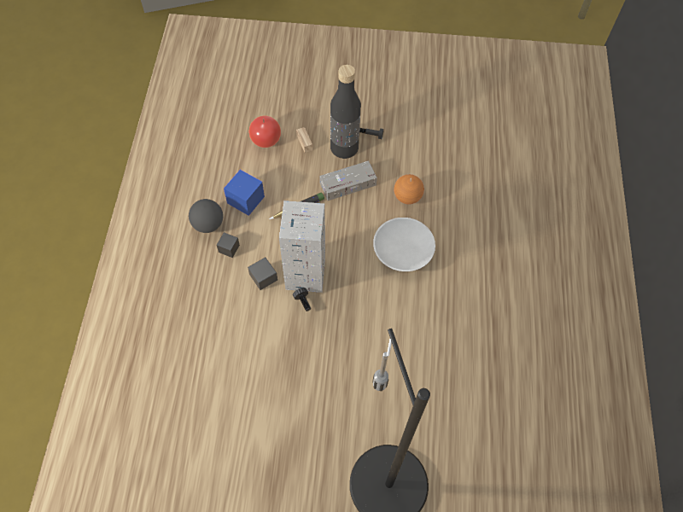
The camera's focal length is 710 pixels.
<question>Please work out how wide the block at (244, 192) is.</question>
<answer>0.07 m</answer>
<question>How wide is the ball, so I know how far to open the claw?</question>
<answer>0.06 m</answer>
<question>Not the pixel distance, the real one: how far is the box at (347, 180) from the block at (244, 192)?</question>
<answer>0.21 m</answer>
